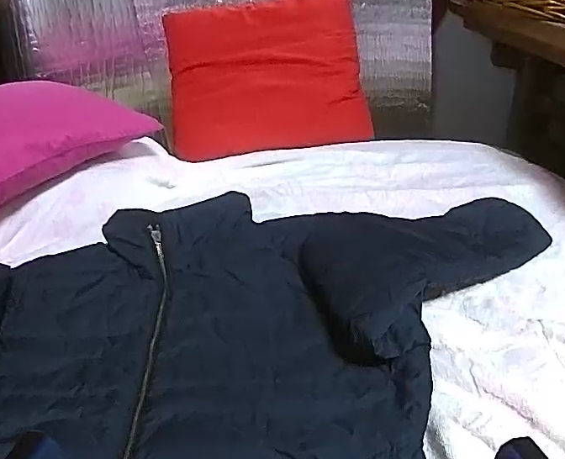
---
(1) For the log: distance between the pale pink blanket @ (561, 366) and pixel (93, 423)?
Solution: I get 42.3 cm.
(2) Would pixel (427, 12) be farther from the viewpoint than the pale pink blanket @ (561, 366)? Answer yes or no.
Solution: yes
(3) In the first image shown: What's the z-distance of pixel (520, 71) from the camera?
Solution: 117.2 cm or so.
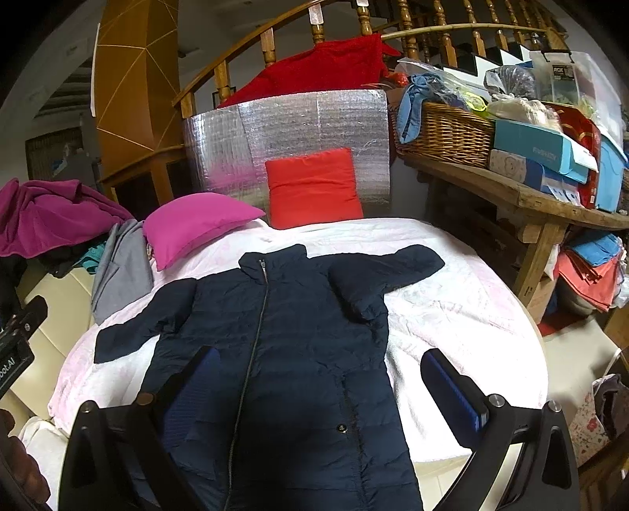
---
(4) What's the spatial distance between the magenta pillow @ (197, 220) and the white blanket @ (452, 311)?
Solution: I get 74.9 cm.
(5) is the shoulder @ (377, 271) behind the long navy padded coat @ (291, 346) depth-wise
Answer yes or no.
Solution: yes
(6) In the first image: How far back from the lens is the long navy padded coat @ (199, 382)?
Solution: I'd estimate 42.1 cm.
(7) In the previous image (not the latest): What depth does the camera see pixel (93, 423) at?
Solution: Maybe 38.9 cm.
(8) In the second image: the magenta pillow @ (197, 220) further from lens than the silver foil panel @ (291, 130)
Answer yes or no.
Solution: no
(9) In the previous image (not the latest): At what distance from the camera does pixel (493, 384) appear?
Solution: It's 40.6 cm away.
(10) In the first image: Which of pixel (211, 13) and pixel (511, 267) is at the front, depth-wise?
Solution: Pixel (511, 267) is in front.
